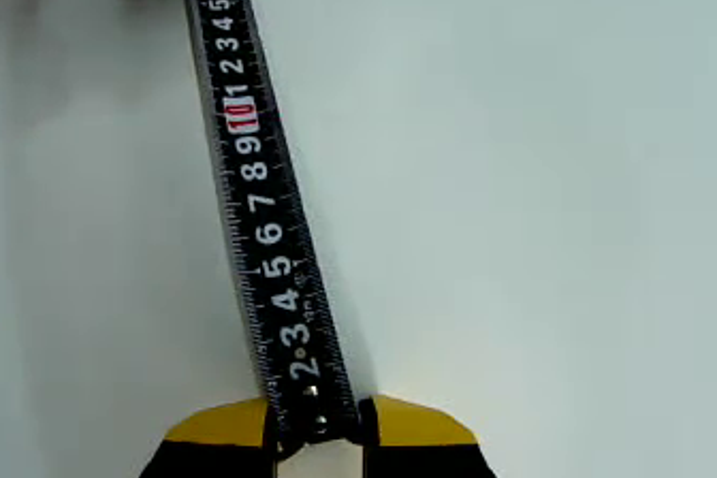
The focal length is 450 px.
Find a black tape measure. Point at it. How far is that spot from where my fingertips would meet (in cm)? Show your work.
Where the fingertips would meet: pixel (334, 381), depth ~ 12.5 cm
Black tape measure: pixel (297, 355), depth ~ 10.6 cm
Forward = object depth - fingertip depth = 10.6 - 12.5 = -1.9 cm
Right of the fingertips ~ -1.0 cm
Down from the fingertips ~ -1.7 cm
Straight-line distance = sqrt(forward**2 + right**2 + down**2) = sqrt((-1.9)**2 + (-1.0)**2 + (-1.7)**2) = 2.7 cm
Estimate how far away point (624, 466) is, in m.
0.110
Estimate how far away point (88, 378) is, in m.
0.130
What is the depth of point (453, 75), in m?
0.156
